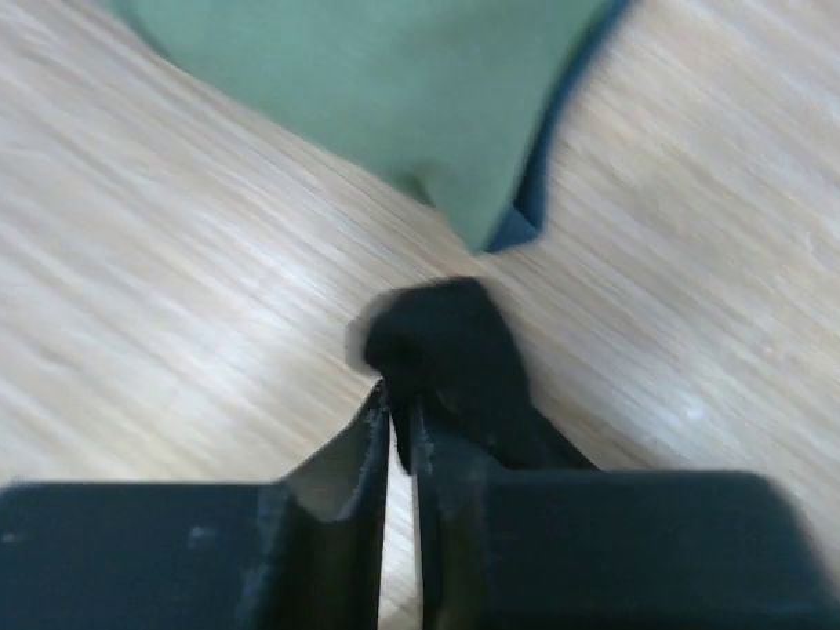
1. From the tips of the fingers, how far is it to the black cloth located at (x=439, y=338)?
3.2 cm, roughly.
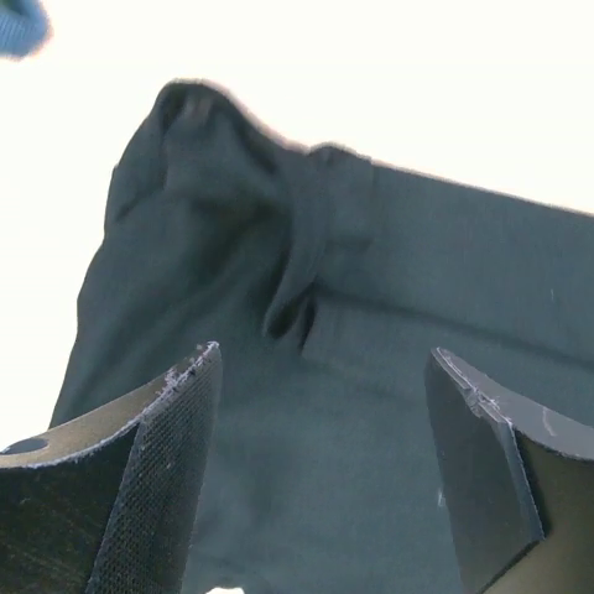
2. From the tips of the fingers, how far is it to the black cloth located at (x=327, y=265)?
9.1 cm, roughly.
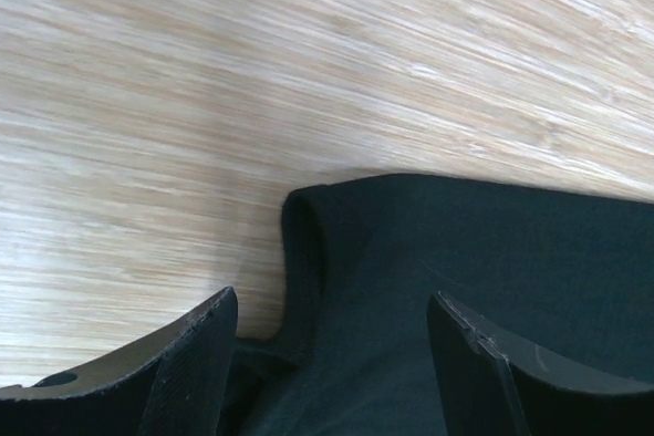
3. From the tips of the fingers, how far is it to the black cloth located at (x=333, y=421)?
8.1 cm, roughly.
